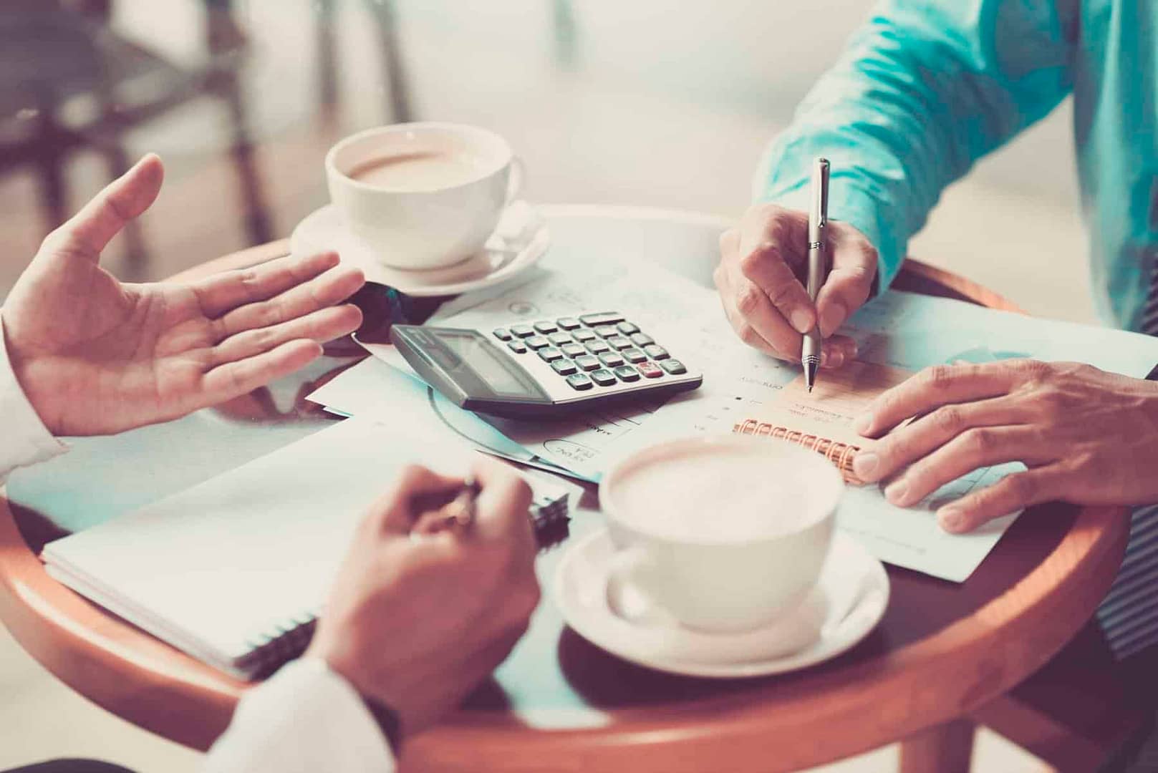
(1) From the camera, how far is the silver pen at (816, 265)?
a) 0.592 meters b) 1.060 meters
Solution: b)
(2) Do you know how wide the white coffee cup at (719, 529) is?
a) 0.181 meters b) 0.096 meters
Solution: b)
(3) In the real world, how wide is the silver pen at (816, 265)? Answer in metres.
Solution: 0.009 meters
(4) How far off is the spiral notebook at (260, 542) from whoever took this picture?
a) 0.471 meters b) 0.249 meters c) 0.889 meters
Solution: c)
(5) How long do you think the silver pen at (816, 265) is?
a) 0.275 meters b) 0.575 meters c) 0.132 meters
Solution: c)
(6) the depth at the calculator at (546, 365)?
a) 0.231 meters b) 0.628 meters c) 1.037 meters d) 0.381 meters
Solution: c)
